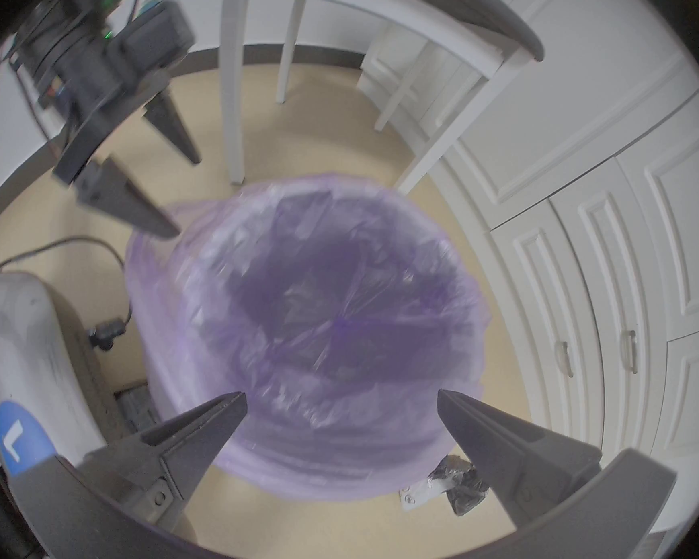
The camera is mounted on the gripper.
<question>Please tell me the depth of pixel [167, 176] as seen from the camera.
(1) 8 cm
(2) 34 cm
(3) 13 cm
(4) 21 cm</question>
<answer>(2)</answer>
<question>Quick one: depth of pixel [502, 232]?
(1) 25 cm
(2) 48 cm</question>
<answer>(2)</answer>
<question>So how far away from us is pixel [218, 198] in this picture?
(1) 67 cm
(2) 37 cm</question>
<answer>(2)</answer>
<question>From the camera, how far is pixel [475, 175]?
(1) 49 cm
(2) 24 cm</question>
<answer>(1)</answer>
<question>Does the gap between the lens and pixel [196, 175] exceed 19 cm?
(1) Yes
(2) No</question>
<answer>(1)</answer>
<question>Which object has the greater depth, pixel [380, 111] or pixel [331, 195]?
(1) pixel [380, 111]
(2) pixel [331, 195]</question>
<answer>(1)</answer>
